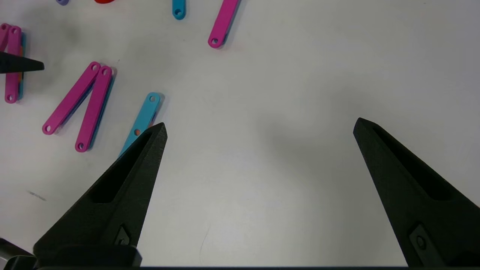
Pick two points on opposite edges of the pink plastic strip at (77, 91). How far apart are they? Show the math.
True span ≈ 12.9 cm
Edge pixels: (45, 134), (99, 63)
Span in the image = sqrt((99 - 45)^2 + (134 - 63)^2) = 89 px
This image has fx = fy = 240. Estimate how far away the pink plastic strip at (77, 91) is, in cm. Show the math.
Depth = focal length * true span / span in the image = 240 * 12.9 / 89 = 34.8 cm
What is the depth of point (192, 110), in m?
0.335
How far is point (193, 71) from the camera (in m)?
0.344
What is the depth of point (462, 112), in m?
0.283
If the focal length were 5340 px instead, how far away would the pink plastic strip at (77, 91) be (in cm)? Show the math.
Depth = focal length * true span / span in the image = 5340 * 12.9 / 89 = 774.0 cm
